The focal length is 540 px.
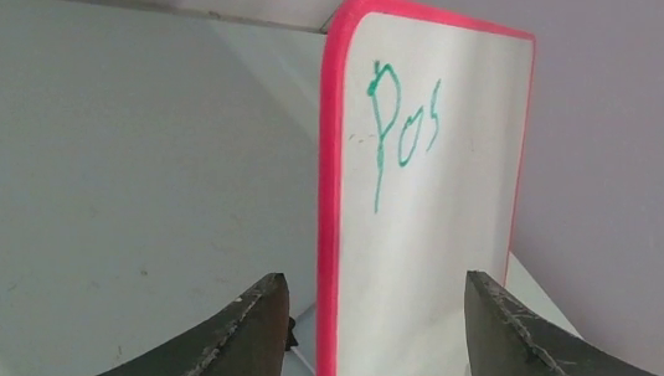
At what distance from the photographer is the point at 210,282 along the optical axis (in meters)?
0.37

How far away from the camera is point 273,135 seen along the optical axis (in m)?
0.56

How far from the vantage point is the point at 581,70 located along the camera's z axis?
0.75m

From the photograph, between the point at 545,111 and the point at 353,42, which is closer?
the point at 353,42

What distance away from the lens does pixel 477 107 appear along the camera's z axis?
0.974 ft

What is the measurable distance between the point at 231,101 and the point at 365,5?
0.41m

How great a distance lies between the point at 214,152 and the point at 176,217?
0.317 ft

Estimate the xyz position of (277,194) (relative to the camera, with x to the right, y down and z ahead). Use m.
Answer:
(-0.048, 0.006, 0.494)

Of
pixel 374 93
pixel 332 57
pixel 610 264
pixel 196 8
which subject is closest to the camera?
pixel 332 57

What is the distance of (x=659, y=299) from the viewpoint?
0.76 metres

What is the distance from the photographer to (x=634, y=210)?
2.473 ft

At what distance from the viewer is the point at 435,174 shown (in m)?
0.25

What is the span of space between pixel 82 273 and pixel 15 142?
0.322ft

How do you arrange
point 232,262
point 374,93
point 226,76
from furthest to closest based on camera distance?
point 226,76
point 232,262
point 374,93

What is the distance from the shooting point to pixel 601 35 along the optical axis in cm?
73.3

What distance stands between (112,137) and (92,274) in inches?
4.88

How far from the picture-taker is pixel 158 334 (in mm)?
319

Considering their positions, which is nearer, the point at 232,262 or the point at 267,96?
the point at 232,262

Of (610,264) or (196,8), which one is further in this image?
(610,264)

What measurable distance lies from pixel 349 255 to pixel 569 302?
0.77 metres

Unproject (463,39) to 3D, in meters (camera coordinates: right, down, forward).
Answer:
(0.063, -0.071, 0.252)

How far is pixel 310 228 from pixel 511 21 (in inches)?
19.61

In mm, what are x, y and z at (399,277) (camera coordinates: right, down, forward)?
(28, 37, 221)
